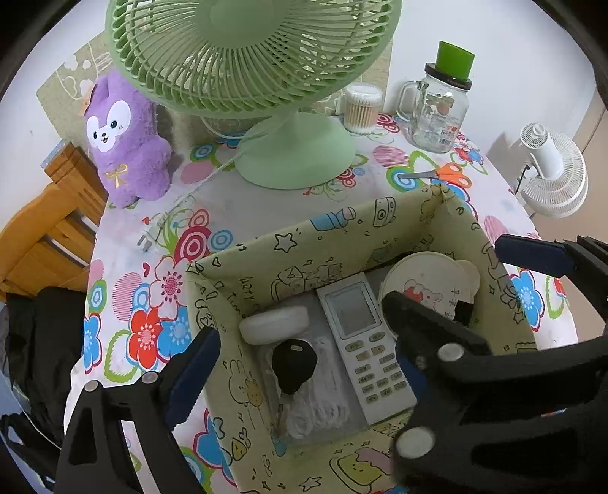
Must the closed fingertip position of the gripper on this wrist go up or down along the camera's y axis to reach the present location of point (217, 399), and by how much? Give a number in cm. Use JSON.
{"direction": "down", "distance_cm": 3.2}

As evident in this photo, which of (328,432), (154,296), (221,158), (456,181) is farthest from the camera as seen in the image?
(221,158)

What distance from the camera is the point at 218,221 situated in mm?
261

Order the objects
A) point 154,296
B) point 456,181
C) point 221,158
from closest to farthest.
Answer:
1. point 154,296
2. point 456,181
3. point 221,158

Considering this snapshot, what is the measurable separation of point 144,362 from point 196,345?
17.7 cm

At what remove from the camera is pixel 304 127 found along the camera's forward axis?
0.296 metres

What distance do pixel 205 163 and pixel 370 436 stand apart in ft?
1.280

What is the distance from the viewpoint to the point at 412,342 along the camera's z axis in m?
0.068

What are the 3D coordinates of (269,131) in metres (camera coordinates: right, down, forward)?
(-0.048, -0.175, 0.268)

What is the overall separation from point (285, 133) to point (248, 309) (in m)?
0.222

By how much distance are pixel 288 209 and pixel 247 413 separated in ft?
0.698

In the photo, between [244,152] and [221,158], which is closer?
[244,152]

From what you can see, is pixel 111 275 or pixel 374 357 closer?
pixel 374 357

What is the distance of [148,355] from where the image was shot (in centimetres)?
19.4

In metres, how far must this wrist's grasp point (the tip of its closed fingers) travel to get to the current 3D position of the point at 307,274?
0.046

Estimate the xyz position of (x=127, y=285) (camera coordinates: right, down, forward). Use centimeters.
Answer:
(-22.6, 2.6, 22.9)

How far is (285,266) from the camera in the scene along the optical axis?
148mm

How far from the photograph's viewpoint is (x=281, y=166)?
274 millimetres

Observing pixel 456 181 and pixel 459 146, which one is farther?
pixel 459 146

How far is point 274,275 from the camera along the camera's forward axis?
5.99 inches

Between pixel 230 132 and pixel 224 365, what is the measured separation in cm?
37.2

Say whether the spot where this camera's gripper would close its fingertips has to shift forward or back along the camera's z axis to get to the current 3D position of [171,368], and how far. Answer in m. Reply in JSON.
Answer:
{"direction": "back", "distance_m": 0.059}

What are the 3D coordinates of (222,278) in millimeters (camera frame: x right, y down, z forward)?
(-52, 8, 139)

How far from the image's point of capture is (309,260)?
0.152 meters

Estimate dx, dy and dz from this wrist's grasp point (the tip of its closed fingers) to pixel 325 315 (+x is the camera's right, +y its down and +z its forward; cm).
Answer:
(1.6, 0.6, 5.6)

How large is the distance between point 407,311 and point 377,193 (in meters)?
0.220

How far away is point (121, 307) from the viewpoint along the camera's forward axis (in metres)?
0.218
